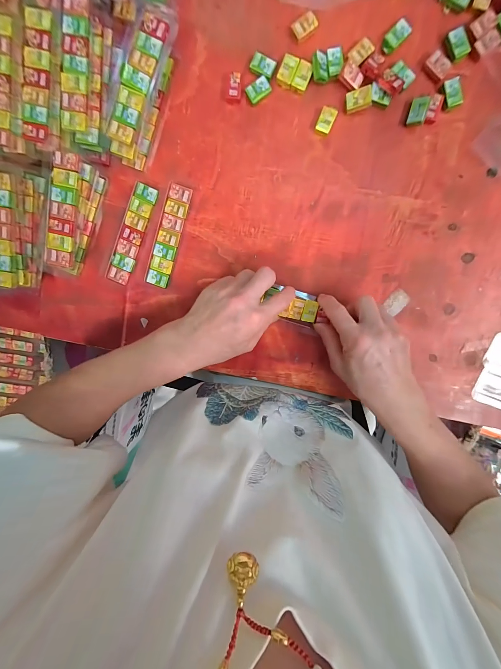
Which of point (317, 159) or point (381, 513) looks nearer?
point (381, 513)

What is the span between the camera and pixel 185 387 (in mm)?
342

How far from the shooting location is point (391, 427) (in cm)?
27.8

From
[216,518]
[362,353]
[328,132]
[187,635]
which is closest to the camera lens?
[187,635]

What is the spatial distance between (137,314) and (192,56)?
299 millimetres

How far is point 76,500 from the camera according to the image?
192 millimetres

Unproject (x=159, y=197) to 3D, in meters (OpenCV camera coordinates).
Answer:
(-0.108, -0.162, 0.318)

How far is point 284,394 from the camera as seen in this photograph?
0.318m

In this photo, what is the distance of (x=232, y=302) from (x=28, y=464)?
20.6cm

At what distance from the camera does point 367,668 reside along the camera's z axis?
0.133 meters

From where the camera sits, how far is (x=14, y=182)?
0.961 feet

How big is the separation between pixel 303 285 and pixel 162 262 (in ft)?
0.577

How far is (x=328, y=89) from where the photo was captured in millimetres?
295

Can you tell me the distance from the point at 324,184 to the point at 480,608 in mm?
392

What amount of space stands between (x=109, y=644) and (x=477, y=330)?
1.413 feet

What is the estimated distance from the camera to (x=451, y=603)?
0.170 m

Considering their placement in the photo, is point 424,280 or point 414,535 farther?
point 424,280

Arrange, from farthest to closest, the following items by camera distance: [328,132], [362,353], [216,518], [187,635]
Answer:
[328,132] → [362,353] → [216,518] → [187,635]

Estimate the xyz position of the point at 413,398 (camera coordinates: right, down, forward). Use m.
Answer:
(0.171, 0.067, 0.282)

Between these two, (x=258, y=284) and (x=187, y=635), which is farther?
(x=258, y=284)

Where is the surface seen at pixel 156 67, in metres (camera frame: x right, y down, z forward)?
(-0.096, -0.272, 0.274)

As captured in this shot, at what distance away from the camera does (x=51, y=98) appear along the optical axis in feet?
0.926

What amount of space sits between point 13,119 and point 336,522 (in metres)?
0.492
